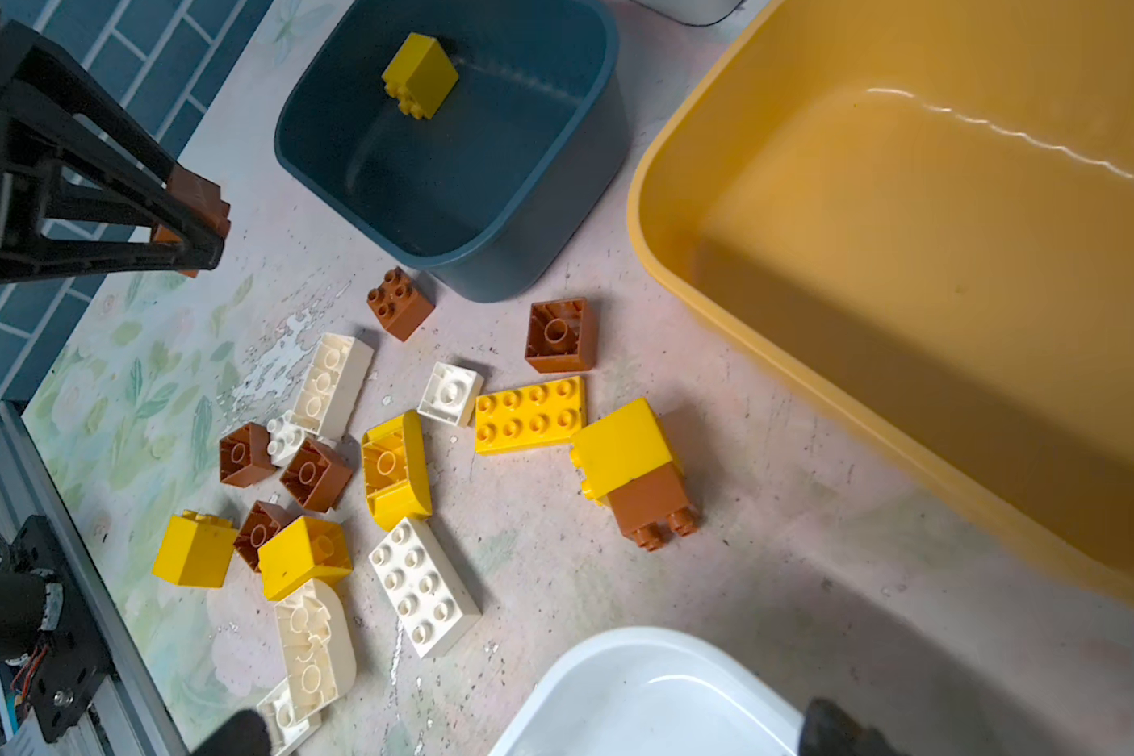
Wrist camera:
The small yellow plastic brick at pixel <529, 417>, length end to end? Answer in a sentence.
The estimated length of the small yellow plastic brick at pixel <529, 417> is 2.4 inches.
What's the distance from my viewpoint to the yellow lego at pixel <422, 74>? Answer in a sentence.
The yellow lego at pixel <422, 74> has a depth from the camera of 15.5 inches.
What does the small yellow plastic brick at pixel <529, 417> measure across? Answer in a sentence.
The true width of the small yellow plastic brick at pixel <529, 417> is 1.3 inches.
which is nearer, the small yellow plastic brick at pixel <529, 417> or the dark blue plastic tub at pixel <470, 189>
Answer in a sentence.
Of the two, the small yellow plastic brick at pixel <529, 417> and the dark blue plastic tub at pixel <470, 189>, the one nearest the camera is the small yellow plastic brick.
